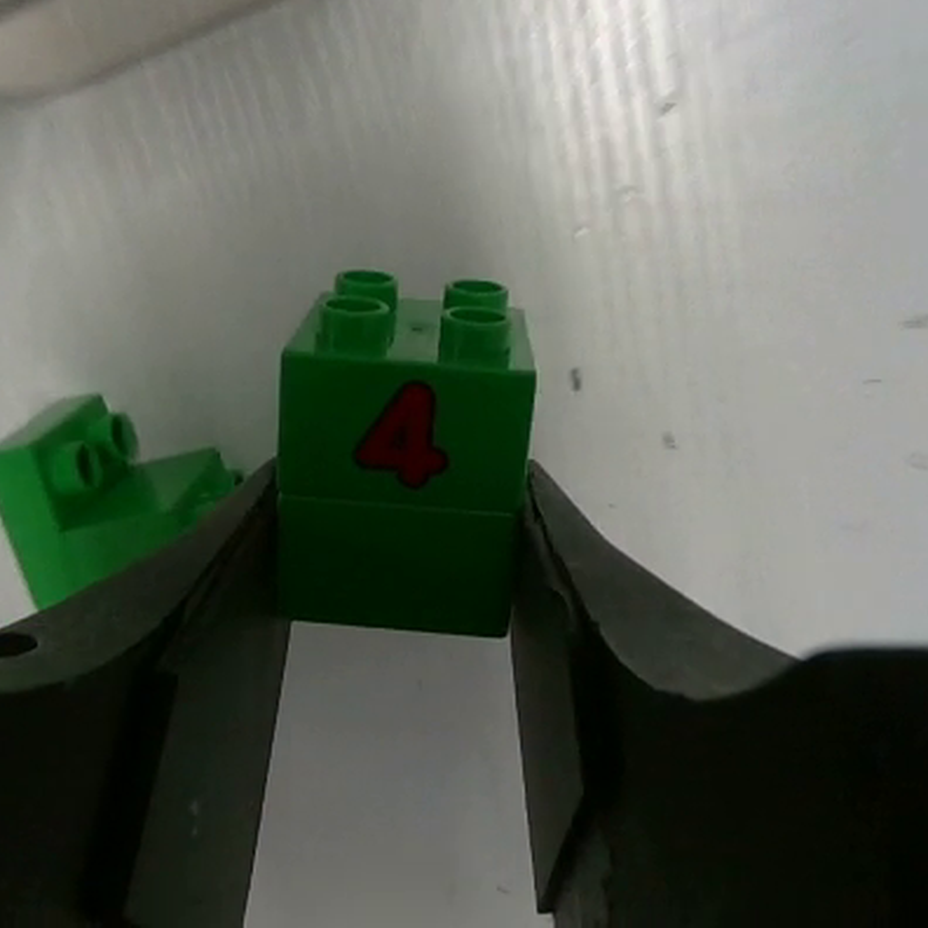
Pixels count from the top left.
the small green studded plastic brick at pixel column 406, row 394 length estimate - 5 cm
width (the small green studded plastic brick at pixel column 406, row 394) - 3 cm
